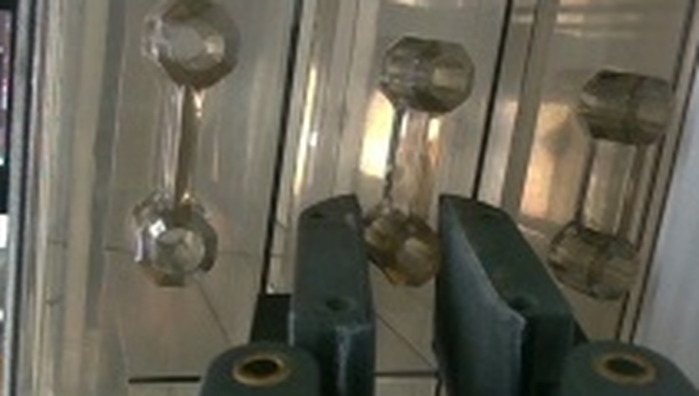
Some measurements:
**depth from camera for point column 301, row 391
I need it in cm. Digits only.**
6.7

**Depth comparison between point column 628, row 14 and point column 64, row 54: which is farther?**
point column 628, row 14

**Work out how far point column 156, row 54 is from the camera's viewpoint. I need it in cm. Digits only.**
7.4

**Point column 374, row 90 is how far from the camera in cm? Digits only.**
8.9

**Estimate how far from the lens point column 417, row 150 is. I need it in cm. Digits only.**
9.2

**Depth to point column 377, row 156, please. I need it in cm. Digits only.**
9.2

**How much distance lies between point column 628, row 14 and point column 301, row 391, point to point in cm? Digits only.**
7.0

